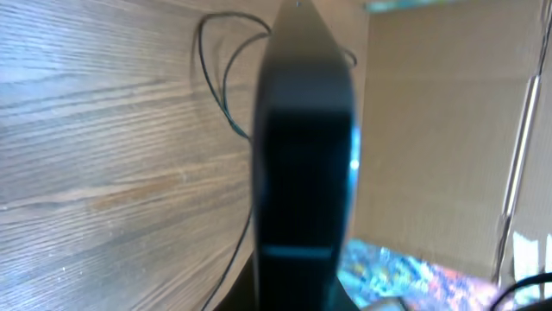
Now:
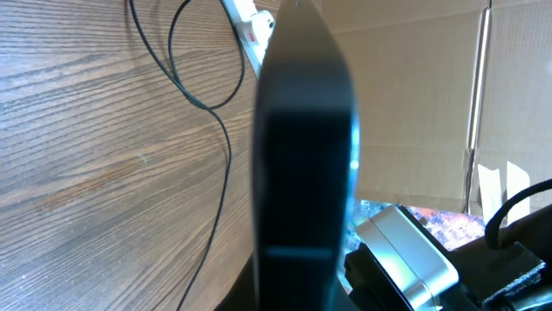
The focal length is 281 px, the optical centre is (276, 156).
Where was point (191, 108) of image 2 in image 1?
[232, 135]
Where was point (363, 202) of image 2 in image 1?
[383, 250]
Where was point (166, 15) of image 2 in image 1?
[227, 51]
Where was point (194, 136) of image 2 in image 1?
[231, 161]
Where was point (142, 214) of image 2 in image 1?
[172, 228]
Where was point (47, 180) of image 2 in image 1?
[100, 184]
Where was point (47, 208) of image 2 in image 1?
[95, 209]
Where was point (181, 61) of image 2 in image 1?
[232, 92]
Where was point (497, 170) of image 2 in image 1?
[535, 242]
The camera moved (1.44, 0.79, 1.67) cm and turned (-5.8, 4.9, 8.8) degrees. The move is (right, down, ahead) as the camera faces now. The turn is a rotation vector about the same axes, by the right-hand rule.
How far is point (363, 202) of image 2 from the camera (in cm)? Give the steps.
Match in image 1: (383, 250)
Lens distortion: small
Without the rotation = (383, 250) rotated by (5.8, -4.9, -8.8) degrees = (364, 203)
Disparity in x = 364 - 363 = 1 px, too small to triangulate
Estimated depth: about 107.3 cm
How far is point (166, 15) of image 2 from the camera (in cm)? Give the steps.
Match in image 1: (227, 51)
Lens distortion: small
Without the rotation = (227, 51) rotated by (5.8, -4.9, -8.8) degrees = (180, 26)
Disparity in x = 180 - 166 = 14 px
Pixels from centre = 180 - 276 = -96 px
Depth = (focal length * move right - pixels from centre * move ahead) / disparity = (281 * 1.44 - (-96) * 1.67) / 14 = (404.64 - (-160.32)) / 14 = 564.96 / 14 = 40.4 cm
